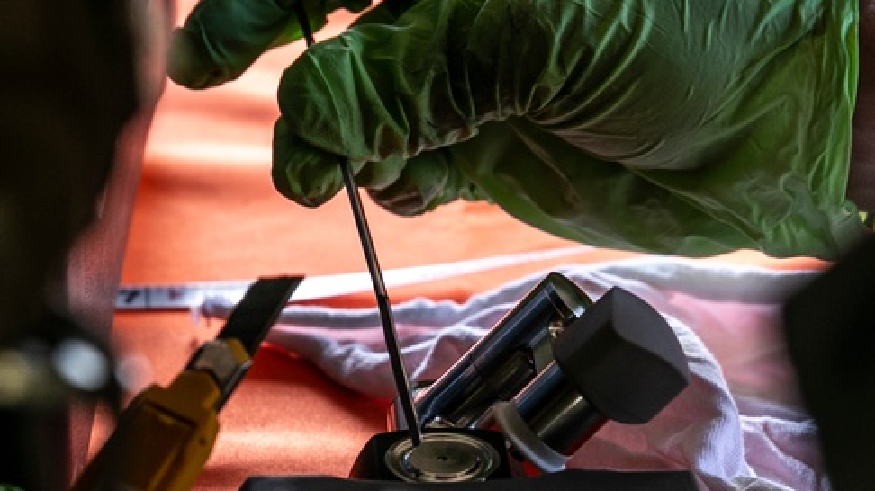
Of the spot at pixel (x=483, y=241) and the green nitrile glove at (x=553, y=65), which is a longer way from the camera? Answer: the spot at pixel (x=483, y=241)
Of the spot at pixel (x=92, y=29) and the small metal cylinder at (x=503, y=357), which is a longer way from the camera? Answer: the small metal cylinder at (x=503, y=357)
Of the spot at pixel (x=645, y=171) and the spot at pixel (x=575, y=358), which is a longer way from the camera? Answer: the spot at pixel (x=645, y=171)
Depth reading at the thin metal probe? Answer: ~79.2cm
Please report the distance between the lens and the round metal cap. Answer: ~76.2cm
Can you estimate how far the thin metal probe at (x=377, y=277) is from the green nitrile glove at (x=553, y=65)? Answer: ~9.1cm
